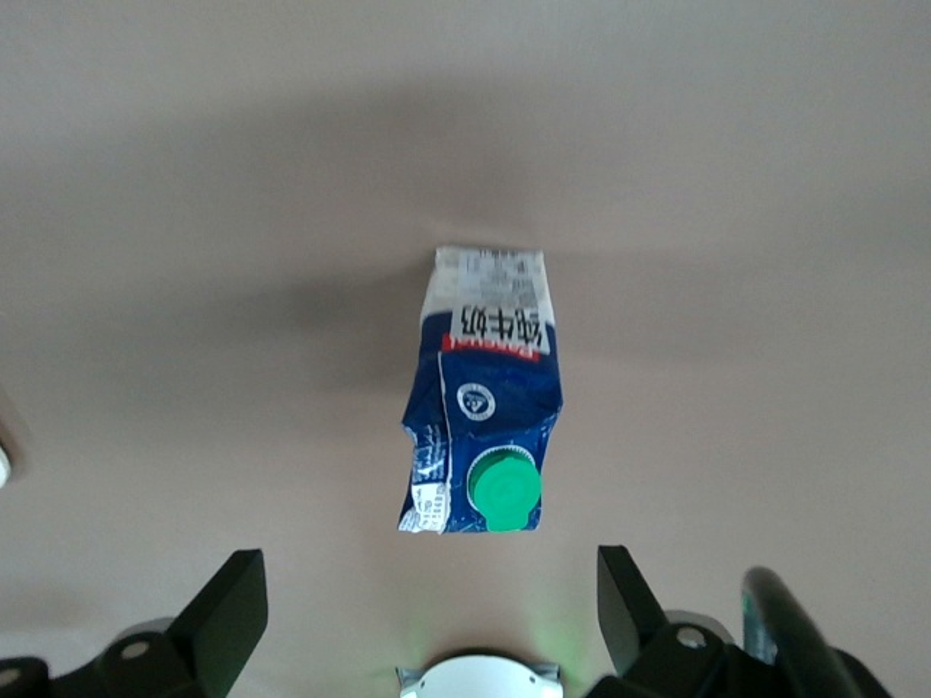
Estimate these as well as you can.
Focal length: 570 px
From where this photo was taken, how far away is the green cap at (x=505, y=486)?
around 0.237 m
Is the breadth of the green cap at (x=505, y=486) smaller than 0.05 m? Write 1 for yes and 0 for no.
1
